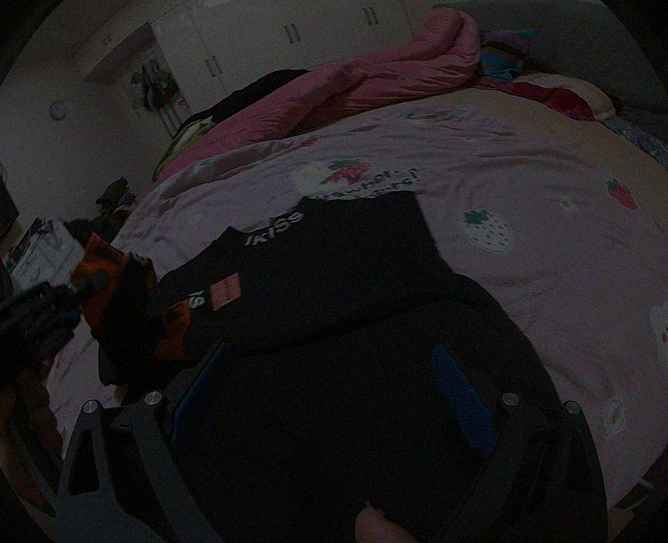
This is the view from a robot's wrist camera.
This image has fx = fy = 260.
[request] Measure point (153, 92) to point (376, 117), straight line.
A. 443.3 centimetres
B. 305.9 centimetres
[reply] B
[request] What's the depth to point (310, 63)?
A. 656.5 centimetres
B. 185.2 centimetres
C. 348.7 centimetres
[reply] B
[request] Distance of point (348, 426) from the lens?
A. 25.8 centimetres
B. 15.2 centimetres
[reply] B
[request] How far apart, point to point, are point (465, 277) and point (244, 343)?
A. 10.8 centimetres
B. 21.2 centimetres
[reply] B
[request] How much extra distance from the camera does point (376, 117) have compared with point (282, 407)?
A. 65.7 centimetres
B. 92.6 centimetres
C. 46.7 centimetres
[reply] C
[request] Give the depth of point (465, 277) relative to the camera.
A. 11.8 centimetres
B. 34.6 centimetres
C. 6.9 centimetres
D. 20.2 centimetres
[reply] D
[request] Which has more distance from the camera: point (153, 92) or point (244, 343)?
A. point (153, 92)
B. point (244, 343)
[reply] A
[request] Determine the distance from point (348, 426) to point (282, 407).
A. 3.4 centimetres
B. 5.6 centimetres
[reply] B
